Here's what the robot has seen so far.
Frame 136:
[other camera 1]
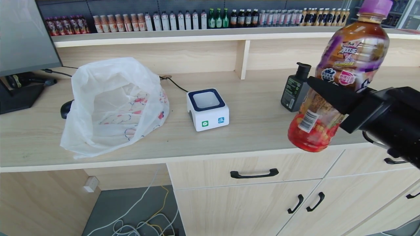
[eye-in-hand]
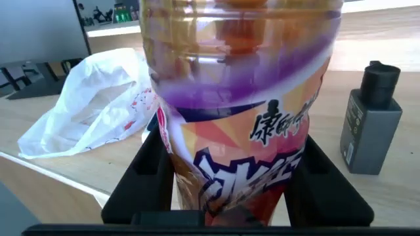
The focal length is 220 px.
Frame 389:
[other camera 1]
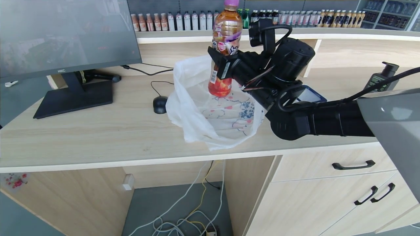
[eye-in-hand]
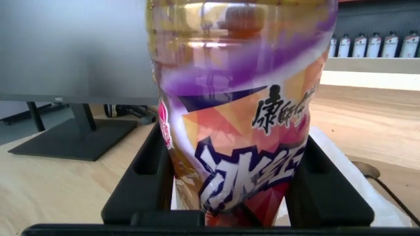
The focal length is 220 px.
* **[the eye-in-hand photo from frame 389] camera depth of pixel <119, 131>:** 53.6 cm
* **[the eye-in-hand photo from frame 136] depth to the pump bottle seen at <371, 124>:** 24.9 cm
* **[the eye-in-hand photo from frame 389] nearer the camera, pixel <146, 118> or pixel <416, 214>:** pixel <416, 214>
